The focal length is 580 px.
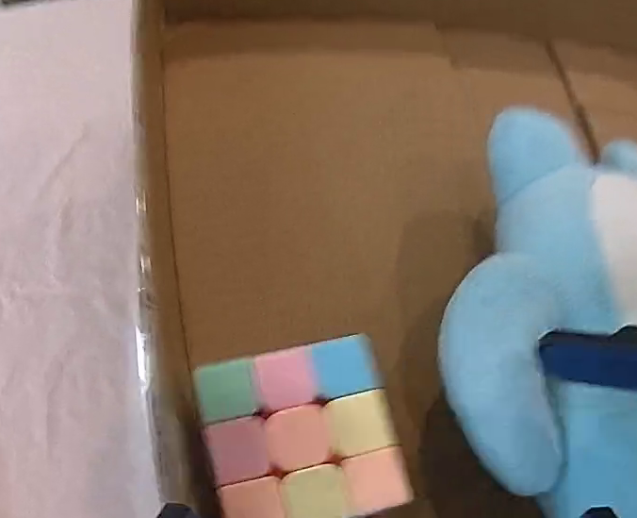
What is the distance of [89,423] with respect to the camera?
25.3 cm

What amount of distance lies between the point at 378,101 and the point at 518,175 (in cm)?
10.7

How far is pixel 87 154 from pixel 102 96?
87 mm

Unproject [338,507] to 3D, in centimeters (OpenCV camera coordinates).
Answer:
(0.5, 7.1, 15.8)

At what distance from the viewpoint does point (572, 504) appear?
0.164m

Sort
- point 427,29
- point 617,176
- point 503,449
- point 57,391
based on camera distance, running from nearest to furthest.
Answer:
1. point 503,449
2. point 617,176
3. point 57,391
4. point 427,29

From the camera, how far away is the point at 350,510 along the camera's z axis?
0.516 feet

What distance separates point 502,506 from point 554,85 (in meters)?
0.257

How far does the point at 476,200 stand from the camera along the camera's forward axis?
0.916 ft

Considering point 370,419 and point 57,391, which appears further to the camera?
point 57,391

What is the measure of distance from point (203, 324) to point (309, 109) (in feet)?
0.403

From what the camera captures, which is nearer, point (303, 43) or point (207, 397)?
point (207, 397)

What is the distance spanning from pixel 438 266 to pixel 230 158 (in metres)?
0.107

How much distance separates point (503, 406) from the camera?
6.52 inches

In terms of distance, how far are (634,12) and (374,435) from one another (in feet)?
1.138

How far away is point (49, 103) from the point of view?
0.454 meters

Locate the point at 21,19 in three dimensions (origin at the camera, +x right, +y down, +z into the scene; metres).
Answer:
(-0.361, -0.299, 0.596)

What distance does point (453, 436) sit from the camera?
0.224 m

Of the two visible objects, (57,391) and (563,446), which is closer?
(563,446)

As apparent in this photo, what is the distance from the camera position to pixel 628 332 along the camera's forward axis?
14.4 cm

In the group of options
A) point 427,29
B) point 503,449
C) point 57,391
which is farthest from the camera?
point 427,29

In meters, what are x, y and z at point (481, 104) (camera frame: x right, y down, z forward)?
(0.090, -0.089, 0.312)

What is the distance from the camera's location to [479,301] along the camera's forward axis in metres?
0.182
